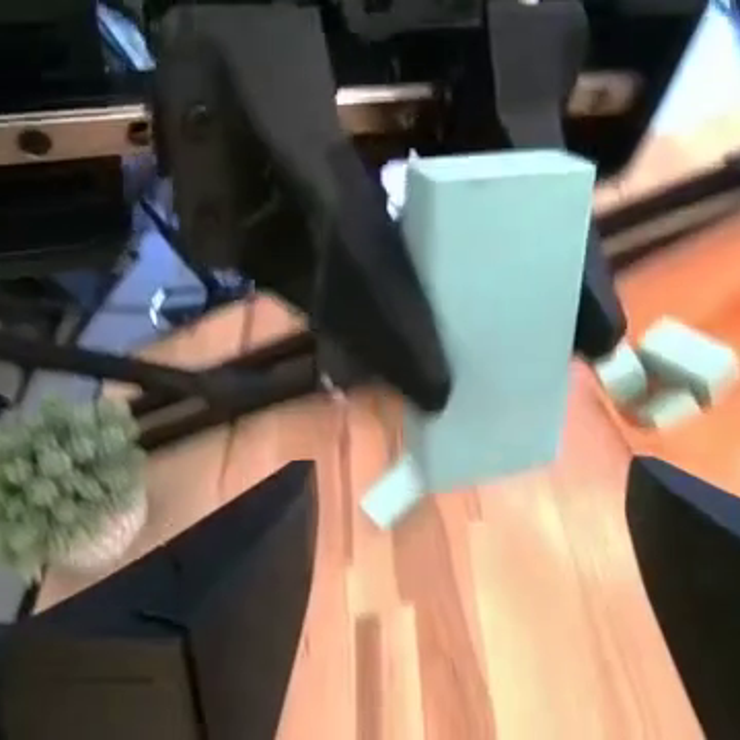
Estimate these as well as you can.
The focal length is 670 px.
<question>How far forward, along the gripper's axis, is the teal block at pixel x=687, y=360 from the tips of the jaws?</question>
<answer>12.6 in.</answer>
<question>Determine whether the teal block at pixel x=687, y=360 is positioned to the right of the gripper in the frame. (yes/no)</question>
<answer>Yes.</answer>
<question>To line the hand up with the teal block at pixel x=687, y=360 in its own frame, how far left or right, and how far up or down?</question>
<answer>Right by 6.7 in, down by 3.6 in.</answer>
